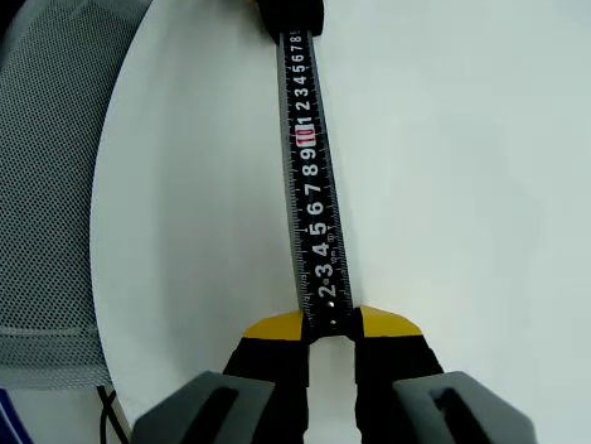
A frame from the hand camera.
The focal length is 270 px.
The estimated depth of the tape measure at <318, 239> from the camera is 12.1 cm.
Width-wise, the tape measure at <318, 239> comes in at 2.3 cm.
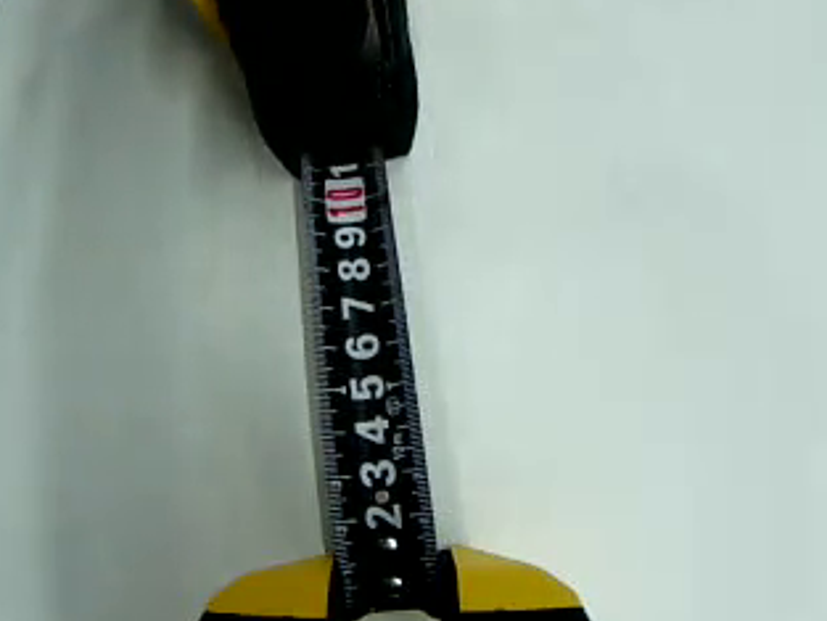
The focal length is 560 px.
The estimated depth of the tape measure at <368, 426> from the camera is 12.0 cm.
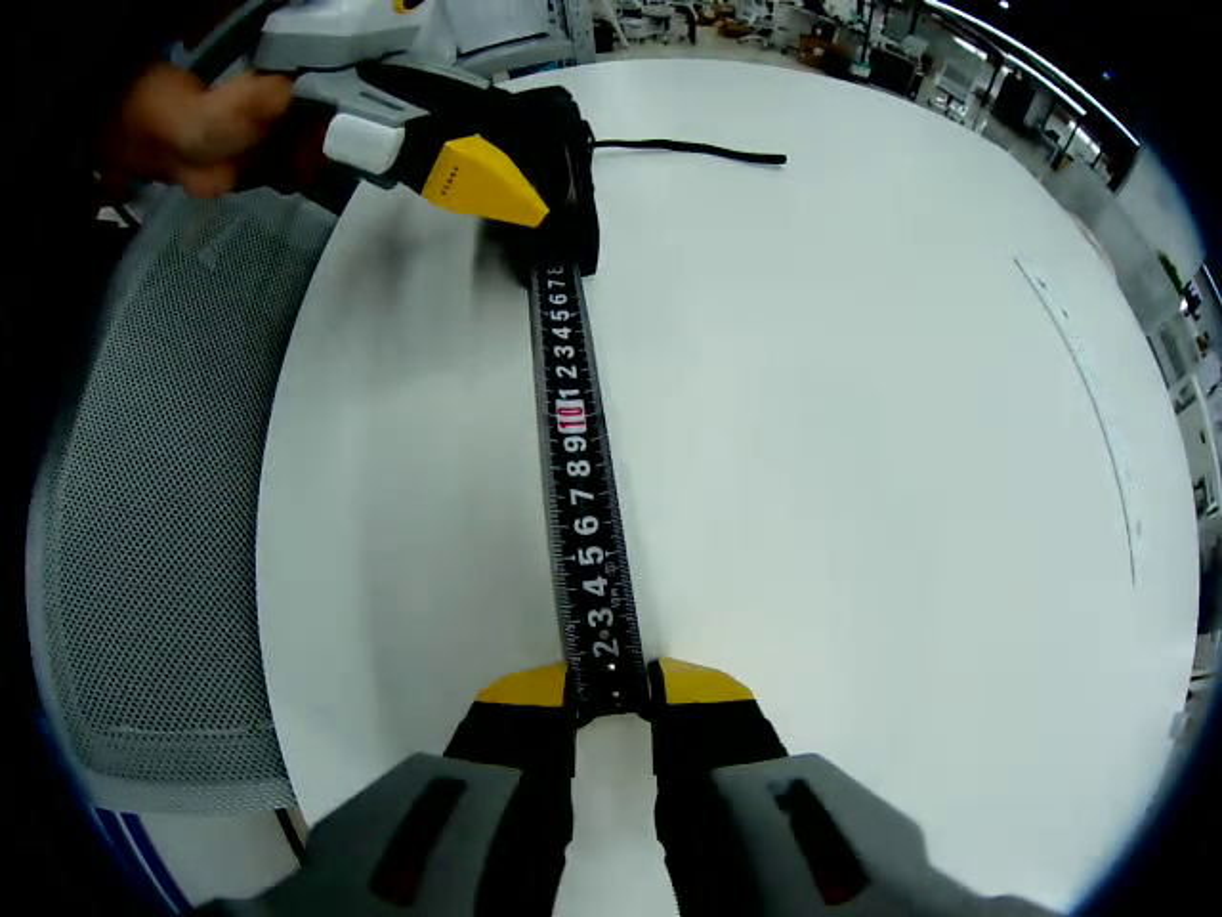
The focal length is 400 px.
The estimated depth of the tape measure at <608, 682> from the camera is 10.6 cm.
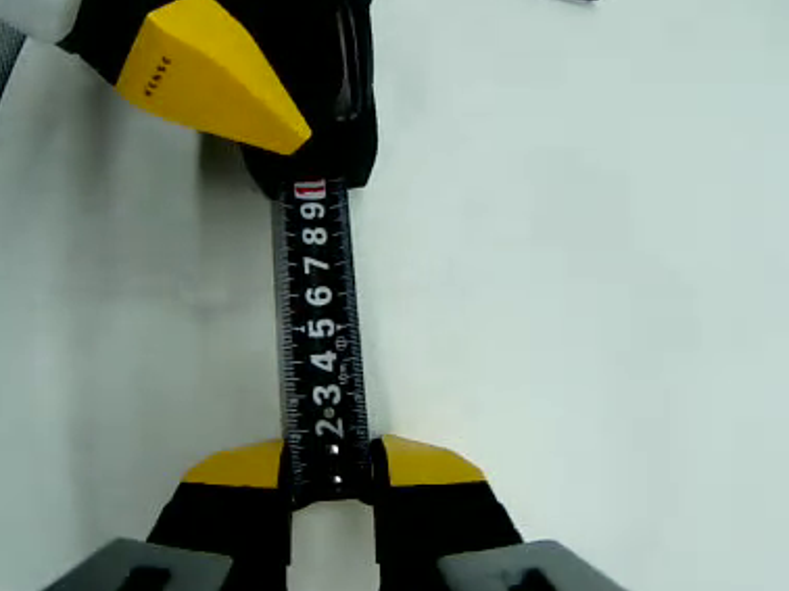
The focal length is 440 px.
The estimated depth of the tape measure at <326, 435> from the camera is 11.0 cm.
